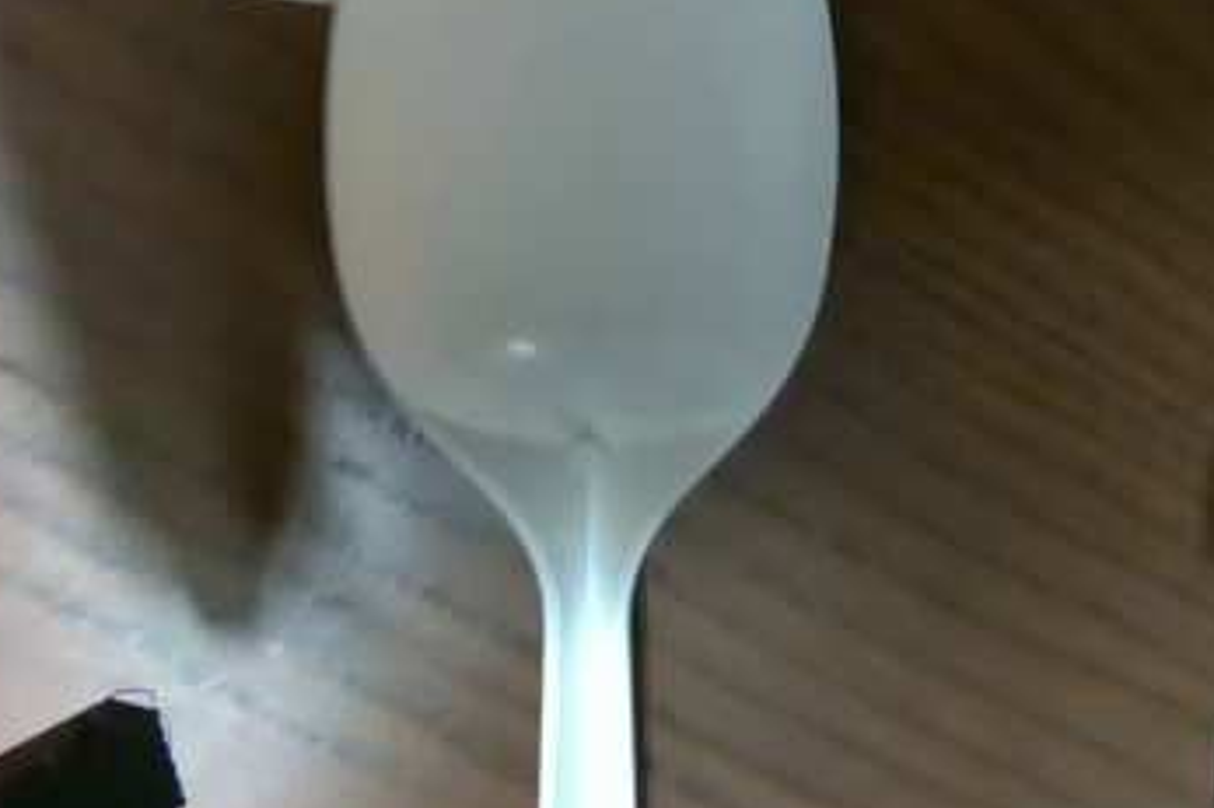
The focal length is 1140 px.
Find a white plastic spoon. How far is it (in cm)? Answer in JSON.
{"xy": [579, 103], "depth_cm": 8.5}
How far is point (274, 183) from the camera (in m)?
0.087
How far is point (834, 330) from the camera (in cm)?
9.6
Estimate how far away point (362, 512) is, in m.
0.102
